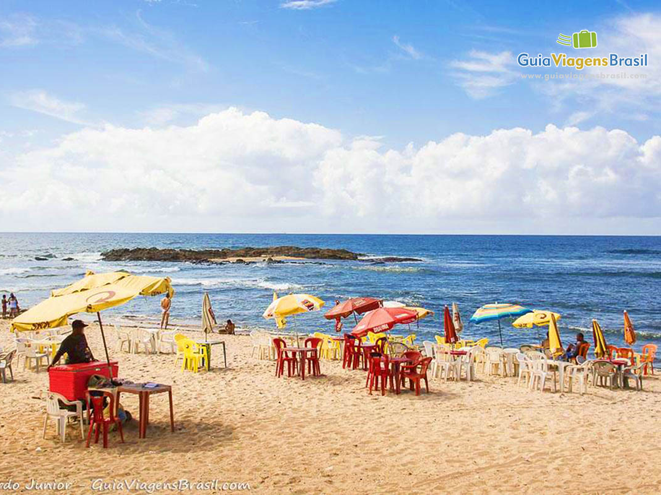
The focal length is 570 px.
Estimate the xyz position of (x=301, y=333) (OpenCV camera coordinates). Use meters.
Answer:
(-1.14, 3.39, 22.37)

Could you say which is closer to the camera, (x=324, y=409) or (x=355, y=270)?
(x=324, y=409)

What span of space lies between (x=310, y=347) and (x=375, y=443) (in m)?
6.16

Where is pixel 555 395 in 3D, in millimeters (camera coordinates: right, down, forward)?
(4408, 2913, 11342)

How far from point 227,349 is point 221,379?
497 centimetres

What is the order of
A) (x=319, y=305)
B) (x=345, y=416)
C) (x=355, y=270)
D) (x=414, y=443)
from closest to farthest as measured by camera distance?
(x=414, y=443) < (x=345, y=416) < (x=319, y=305) < (x=355, y=270)

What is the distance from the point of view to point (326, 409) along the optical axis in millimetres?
9774

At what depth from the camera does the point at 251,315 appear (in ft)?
93.3

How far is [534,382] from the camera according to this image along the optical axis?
12.1m

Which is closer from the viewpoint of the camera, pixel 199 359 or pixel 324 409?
pixel 324 409

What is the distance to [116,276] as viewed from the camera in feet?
32.5

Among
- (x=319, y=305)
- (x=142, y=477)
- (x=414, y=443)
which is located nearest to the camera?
(x=142, y=477)

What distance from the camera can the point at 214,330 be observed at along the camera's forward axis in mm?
22965

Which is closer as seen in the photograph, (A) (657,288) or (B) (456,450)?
(B) (456,450)

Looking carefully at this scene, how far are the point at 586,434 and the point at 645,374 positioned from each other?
7.57 metres

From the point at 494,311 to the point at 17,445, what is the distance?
36.0 feet

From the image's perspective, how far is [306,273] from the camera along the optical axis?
5159cm

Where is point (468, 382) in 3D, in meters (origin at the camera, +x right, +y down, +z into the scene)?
(3.00, 2.95, 12.53)

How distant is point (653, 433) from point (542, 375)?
3.08 metres

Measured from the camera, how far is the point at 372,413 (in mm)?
9614

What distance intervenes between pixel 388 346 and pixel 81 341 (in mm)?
7319

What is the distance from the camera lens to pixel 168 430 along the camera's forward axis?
8448 mm

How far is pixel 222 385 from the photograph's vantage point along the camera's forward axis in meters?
11.7
